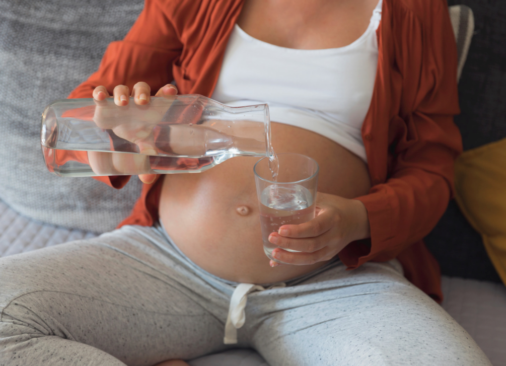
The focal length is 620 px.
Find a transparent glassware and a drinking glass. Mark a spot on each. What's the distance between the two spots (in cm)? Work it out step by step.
Transparent glassware: at (149, 134), depth: about 70.7 cm
Drinking glass: at (285, 194), depth: about 67.0 cm
Difference in the image plane: about 16.8 cm
Depth difference = 70.7 - 67.0 = 3.7 cm
Distance = sqrt(difference in the image plane^2 + depth difference^2) = sqrt(16.8^2 + 3.7^2) = 17.2 cm
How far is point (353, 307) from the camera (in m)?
0.801
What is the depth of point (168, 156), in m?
0.712
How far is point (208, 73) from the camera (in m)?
0.892
